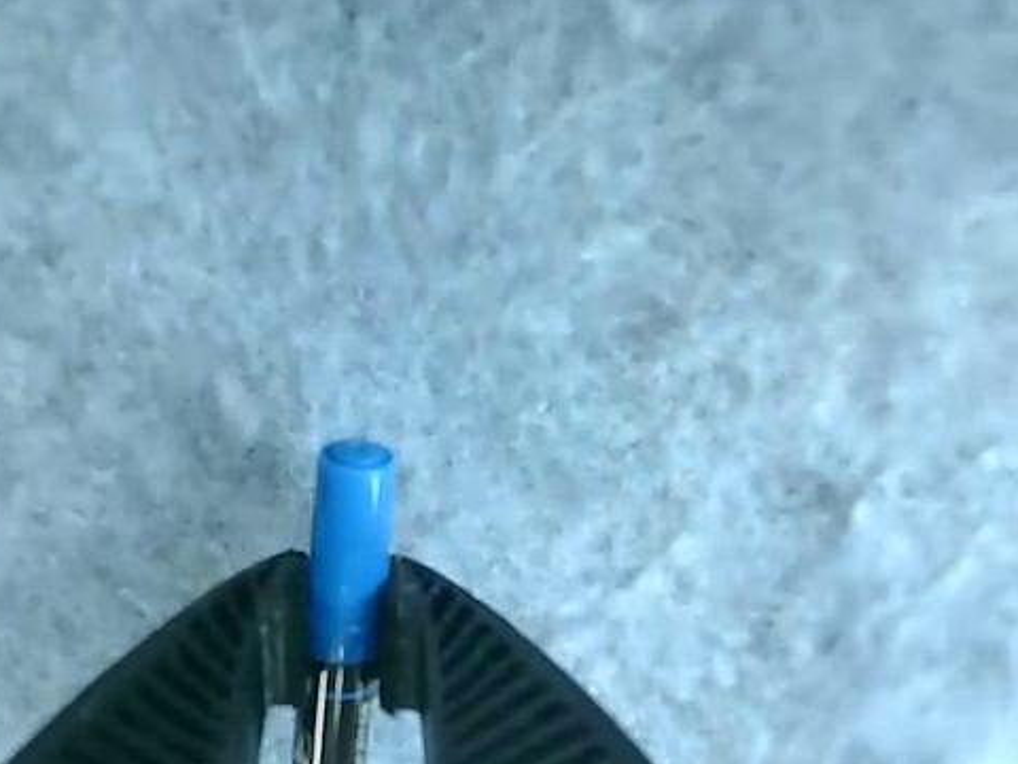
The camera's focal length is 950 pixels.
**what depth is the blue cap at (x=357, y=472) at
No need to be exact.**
About 11 centimetres.

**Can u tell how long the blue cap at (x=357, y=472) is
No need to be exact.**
About 3 centimetres.

